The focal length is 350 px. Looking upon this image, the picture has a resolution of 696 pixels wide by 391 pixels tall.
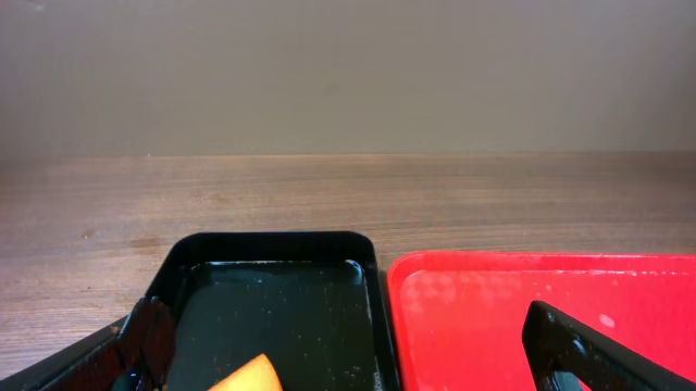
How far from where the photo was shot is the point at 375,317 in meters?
0.301

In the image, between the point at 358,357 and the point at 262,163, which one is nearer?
the point at 358,357

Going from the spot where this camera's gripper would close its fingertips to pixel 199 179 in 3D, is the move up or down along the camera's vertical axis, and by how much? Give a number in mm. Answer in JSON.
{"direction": "up", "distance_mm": 58}

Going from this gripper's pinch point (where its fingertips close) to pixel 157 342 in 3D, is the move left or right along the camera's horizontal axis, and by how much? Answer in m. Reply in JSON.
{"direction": "left", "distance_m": 0.047}

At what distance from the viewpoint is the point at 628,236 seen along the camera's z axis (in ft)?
1.406

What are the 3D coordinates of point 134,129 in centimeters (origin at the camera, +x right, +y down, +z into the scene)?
(-35.4, -10.9, 57.6)

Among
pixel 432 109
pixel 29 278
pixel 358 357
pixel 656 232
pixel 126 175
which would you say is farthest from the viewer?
pixel 432 109

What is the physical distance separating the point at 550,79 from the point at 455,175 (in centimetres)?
24.2

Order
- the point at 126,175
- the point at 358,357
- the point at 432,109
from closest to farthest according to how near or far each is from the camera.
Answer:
the point at 358,357 < the point at 126,175 < the point at 432,109

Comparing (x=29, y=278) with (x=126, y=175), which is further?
(x=126, y=175)

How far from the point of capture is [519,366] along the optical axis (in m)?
0.270

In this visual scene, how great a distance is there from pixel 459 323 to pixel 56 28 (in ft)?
2.132

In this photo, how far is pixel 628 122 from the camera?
25.45 inches

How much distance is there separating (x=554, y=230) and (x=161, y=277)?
1.428ft

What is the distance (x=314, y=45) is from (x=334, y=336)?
428mm

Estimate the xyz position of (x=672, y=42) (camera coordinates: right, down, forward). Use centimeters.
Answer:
(53.8, -25.5, 58.2)

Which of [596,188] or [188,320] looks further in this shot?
[596,188]

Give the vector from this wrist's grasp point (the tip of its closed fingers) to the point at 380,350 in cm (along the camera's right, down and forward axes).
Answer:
(2.5, 8.6, 17.7)

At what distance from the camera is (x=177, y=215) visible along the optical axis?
443 mm

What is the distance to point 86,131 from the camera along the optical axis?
0.572 m

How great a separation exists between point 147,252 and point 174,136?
0.274 m

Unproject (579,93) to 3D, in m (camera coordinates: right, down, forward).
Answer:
(0.402, -0.179, 0.612)

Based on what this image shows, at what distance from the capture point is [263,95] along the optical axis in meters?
0.567

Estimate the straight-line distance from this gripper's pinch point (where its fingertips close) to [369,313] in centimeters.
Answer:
22.6

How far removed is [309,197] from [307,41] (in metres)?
0.239

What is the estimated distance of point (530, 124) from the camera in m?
0.632

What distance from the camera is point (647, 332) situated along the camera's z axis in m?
0.301
